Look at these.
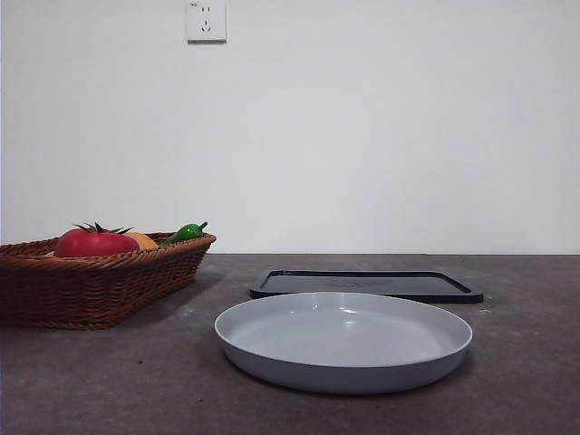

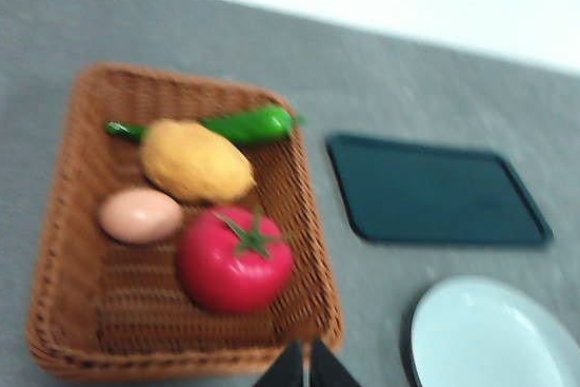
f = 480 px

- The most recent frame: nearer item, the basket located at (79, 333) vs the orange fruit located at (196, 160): basket
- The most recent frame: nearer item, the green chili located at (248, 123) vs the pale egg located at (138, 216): pale egg
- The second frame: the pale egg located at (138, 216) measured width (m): 0.043
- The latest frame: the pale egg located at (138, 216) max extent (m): 0.061
